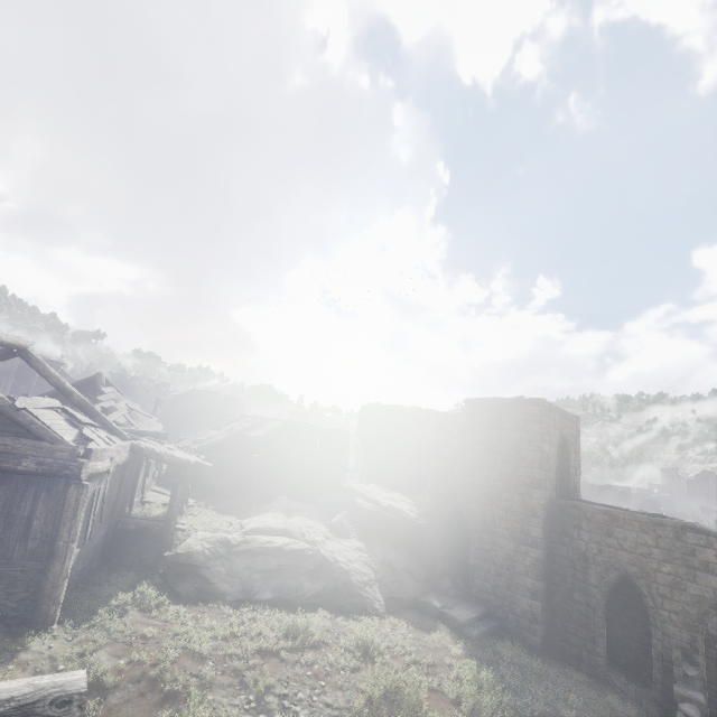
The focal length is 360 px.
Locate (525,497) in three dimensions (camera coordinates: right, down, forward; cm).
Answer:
(770, 641, 1648)

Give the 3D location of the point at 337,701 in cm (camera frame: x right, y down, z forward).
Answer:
(-52, 857, 895)

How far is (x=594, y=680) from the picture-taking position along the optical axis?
13719 millimetres

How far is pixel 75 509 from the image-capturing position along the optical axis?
955cm

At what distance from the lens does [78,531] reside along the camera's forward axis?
9.59 m

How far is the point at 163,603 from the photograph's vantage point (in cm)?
1175

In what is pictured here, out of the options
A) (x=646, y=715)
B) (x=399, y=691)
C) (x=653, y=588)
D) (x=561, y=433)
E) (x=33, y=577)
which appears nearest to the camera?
(x=33, y=577)

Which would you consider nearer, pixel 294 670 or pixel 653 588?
pixel 294 670

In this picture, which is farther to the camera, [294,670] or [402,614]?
[402,614]

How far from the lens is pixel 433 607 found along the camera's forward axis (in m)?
15.8

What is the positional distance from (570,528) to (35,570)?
1902cm

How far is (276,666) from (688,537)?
591 inches

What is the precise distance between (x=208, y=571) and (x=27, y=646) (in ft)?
18.4

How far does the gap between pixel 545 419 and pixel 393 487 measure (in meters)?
19.3

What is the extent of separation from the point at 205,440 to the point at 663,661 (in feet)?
89.3

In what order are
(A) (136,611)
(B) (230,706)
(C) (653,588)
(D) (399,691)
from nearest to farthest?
(B) (230,706) < (D) (399,691) < (A) (136,611) < (C) (653,588)

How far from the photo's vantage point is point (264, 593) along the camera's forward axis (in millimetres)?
13336

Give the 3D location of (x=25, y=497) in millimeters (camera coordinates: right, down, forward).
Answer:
(-8607, 3602, 9258)

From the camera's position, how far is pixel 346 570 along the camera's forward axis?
15.3m

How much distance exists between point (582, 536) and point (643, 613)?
183 inches

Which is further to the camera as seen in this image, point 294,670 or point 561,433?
point 561,433

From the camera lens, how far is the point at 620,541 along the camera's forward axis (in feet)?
48.1

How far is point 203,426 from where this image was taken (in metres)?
56.8
